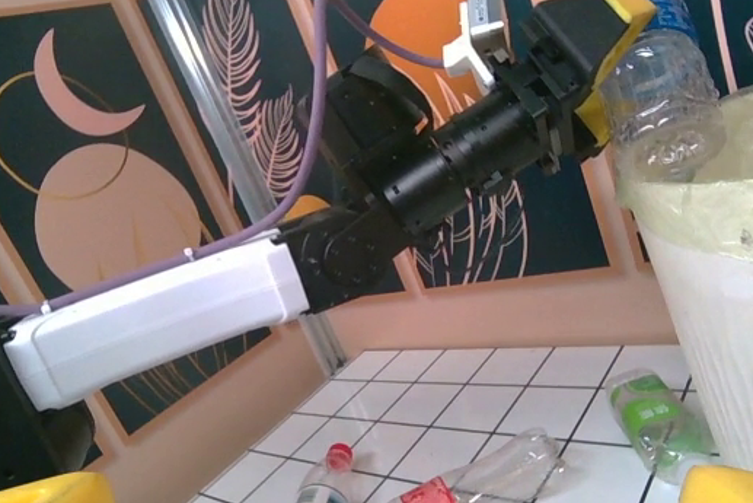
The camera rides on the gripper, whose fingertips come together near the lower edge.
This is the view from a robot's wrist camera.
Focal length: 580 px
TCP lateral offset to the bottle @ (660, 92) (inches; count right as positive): 6.7
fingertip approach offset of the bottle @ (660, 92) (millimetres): 306
